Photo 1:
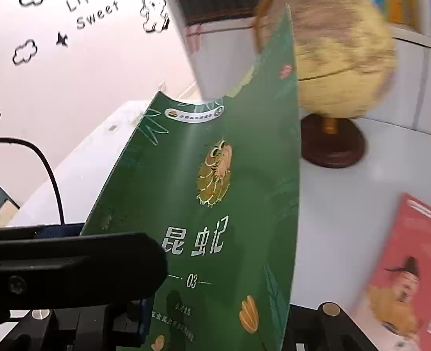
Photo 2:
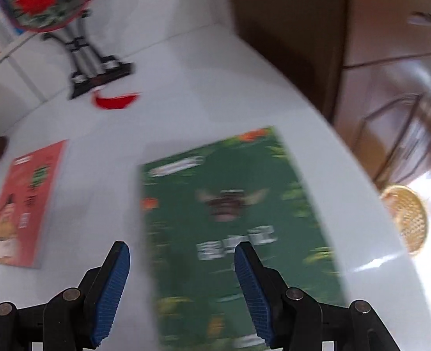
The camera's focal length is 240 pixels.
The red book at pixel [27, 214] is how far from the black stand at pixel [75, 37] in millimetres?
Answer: 337 mm
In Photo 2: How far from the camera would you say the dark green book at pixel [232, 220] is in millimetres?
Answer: 220 mm
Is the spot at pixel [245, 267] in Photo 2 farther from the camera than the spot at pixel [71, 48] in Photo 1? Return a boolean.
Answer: False
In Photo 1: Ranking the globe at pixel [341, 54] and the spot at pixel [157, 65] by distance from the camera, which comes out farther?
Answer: The spot at pixel [157, 65]
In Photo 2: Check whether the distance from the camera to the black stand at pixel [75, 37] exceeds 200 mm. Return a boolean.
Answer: True
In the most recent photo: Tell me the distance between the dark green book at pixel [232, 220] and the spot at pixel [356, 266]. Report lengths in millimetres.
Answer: 133 mm
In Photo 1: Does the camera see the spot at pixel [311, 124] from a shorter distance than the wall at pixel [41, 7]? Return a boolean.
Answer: True
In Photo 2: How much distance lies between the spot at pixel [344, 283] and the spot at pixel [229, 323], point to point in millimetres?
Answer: 113 mm
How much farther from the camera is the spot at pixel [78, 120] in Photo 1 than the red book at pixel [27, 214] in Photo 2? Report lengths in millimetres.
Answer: 1059 mm
